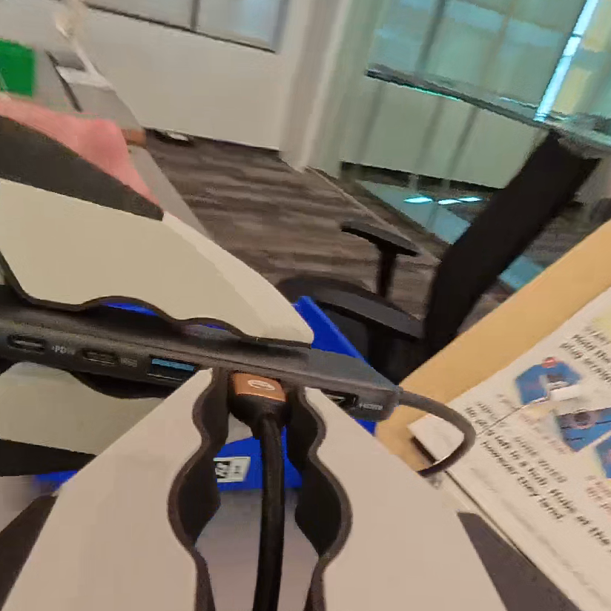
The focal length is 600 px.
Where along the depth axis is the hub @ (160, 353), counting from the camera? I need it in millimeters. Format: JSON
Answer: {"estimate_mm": 156}
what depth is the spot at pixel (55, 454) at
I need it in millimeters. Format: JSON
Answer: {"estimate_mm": 161}
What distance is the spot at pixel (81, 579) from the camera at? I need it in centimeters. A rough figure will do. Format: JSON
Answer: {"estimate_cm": 7}
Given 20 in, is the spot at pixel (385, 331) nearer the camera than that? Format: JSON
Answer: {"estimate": false}
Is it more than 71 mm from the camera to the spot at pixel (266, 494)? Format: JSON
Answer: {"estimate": true}
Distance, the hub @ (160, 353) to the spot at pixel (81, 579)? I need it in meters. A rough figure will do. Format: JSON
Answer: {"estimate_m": 0.09}
